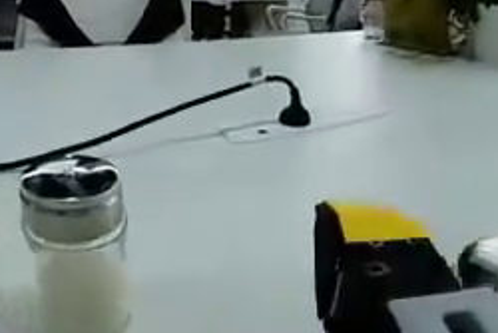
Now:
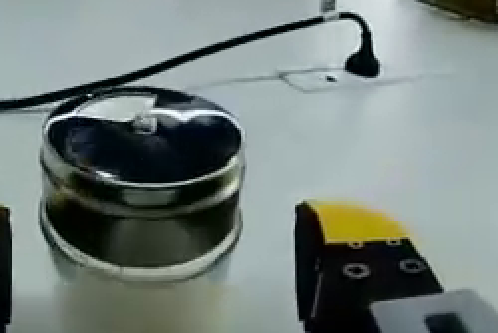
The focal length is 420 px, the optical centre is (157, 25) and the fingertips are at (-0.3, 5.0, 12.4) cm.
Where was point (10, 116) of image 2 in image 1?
[3, 176]
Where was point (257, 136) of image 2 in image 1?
[192, 185]
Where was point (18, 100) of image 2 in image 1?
[9, 163]
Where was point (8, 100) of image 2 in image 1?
[1, 164]
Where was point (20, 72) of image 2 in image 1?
[8, 138]
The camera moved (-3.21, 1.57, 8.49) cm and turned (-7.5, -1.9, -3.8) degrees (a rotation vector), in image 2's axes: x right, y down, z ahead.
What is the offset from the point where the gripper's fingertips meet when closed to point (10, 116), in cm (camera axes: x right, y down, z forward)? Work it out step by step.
Same point in image 1: (3, 176)
Lens distortion: too large to triangulate
Estimated depth ≈ 26.0 cm
Right of the camera ≈ -9.6 cm
Down from the camera ≈ 6.0 cm
From the fingertips = (right, down, depth) − fingertips = (-9.6, 6.0, 26.0) − (-0.3, 5.0, 12.4) = (-9.3, 1.0, 13.6) cm
Is that point where the fingertips would close? no
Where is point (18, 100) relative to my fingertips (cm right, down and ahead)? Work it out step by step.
Same point in image 1: (9, 163)
Lens distortion: too large to triangulate
Estimated depth ≈ 26.4 cm
Right of the camera ≈ -9.2 cm
Down from the camera ≈ 5.0 cm
From the fingertips = (right, down, depth) − fingertips = (-9.2, 5.0, 26.4) − (-0.3, 5.0, 12.4) = (-8.9, 0.0, 14.0) cm
Is that point where the fingertips would close? no
